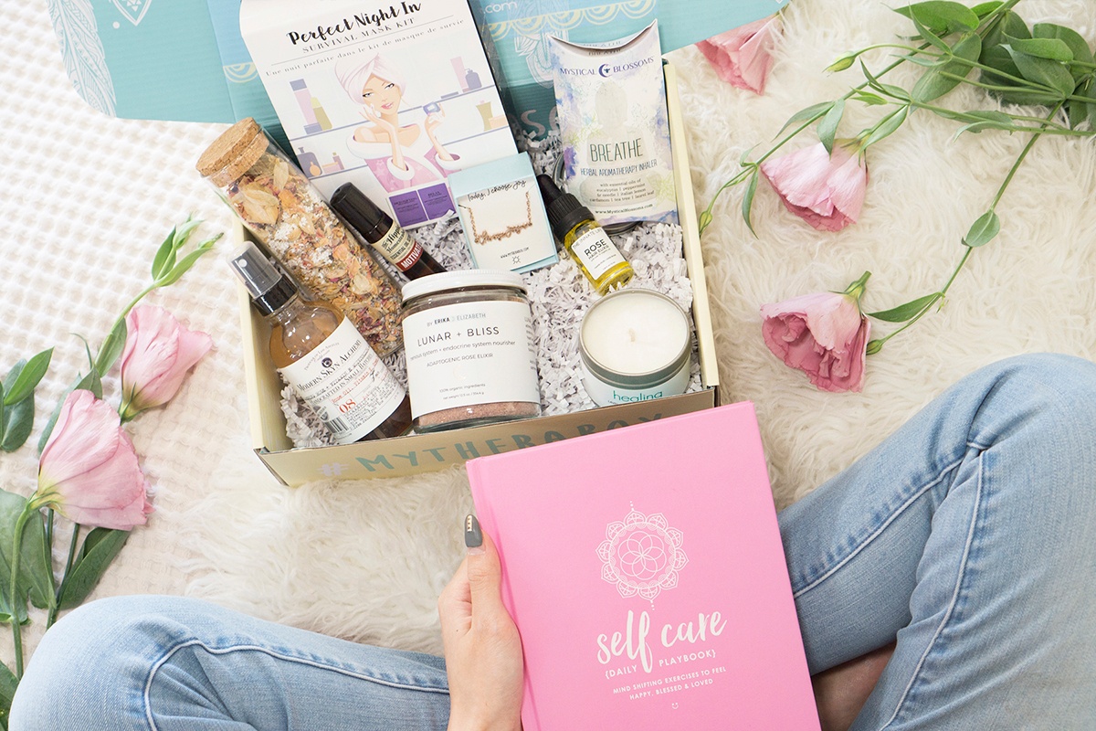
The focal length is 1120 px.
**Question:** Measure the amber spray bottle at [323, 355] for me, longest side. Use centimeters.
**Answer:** 13.5 centimeters

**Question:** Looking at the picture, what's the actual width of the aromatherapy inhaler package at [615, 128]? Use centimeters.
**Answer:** 6.1 centimeters

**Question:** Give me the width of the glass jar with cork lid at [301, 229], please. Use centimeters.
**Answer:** 4.0 centimeters

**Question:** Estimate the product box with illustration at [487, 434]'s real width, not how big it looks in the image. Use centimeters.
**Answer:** 26.8 centimeters

